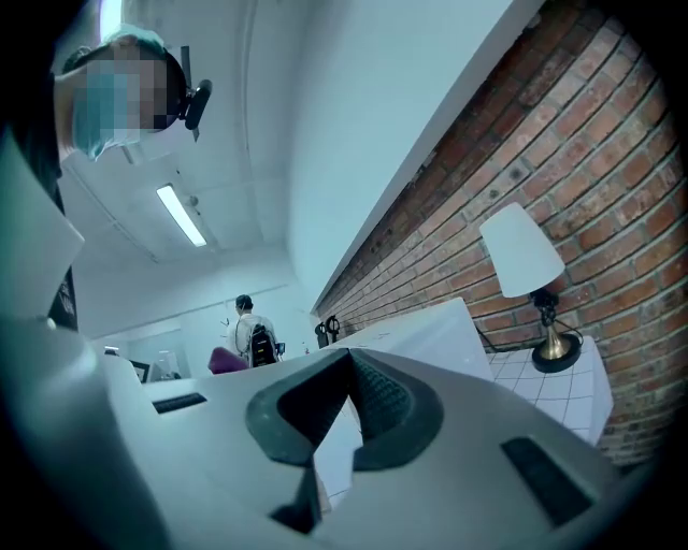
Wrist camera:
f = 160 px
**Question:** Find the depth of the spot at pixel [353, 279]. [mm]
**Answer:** ~1274 mm

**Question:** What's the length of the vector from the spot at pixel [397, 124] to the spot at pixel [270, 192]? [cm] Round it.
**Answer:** ~224 cm

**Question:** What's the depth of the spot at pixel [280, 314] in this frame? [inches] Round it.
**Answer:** ~108 in

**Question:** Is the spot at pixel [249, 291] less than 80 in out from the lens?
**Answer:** No

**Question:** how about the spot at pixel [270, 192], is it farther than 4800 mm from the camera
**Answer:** No

